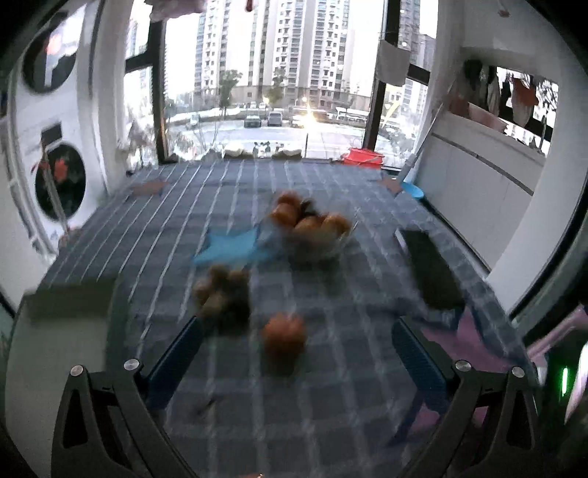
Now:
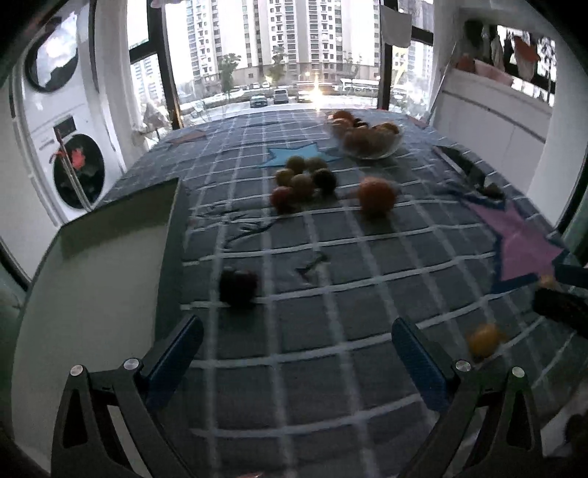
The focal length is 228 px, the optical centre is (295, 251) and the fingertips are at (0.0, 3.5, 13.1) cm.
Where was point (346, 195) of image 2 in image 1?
[260, 324]
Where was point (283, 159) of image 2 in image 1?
[213, 255]
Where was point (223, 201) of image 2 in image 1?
[146, 309]
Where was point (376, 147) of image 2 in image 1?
[317, 246]
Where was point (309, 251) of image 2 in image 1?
[202, 396]
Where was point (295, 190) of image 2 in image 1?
[206, 317]
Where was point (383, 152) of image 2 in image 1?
[326, 251]
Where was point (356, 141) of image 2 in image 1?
[295, 240]
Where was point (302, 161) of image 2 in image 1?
[225, 274]
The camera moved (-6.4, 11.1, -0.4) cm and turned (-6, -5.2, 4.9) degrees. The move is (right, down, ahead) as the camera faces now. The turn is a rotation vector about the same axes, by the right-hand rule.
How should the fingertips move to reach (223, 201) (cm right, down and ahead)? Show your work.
In image 1: (146, 309)
Lens distortion: too large to triangulate
Depth ≈ 23.6 cm
Right of the camera ≈ -8.0 cm
Down from the camera ≈ -5.5 cm
From the fingertips = (right, down, depth) − fingertips = (-8.0, -5.5, 23.6) − (0.0, 3.5, 13.1) = (-8.0, -9.0, 10.5) cm
Would closing now pinch that exact spot? no
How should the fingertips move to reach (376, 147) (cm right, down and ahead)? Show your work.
In image 1: (317, 246)
Lens distortion: too large to triangulate
Depth ≈ 27.8 cm
Right of the camera ≈ 11.2 cm
Down from the camera ≈ -14.5 cm
From the fingertips = (right, down, depth) − fingertips = (11.2, -14.5, 27.8) − (0.0, 3.5, 13.1) = (11.2, -18.0, 14.7) cm
Would closing now pinch that exact spot? no
